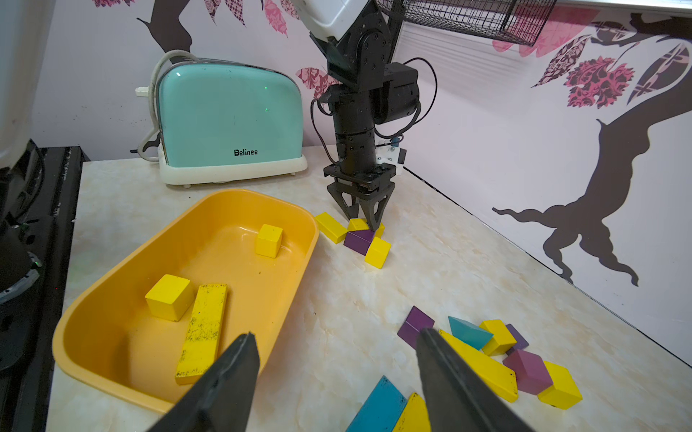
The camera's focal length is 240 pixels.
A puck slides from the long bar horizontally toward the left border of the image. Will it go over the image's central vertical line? yes
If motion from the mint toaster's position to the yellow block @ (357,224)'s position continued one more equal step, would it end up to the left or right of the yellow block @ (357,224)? right
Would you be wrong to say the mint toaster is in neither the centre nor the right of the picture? no
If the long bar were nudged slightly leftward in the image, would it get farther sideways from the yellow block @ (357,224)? no
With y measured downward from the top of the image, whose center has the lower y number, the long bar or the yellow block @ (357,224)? the yellow block
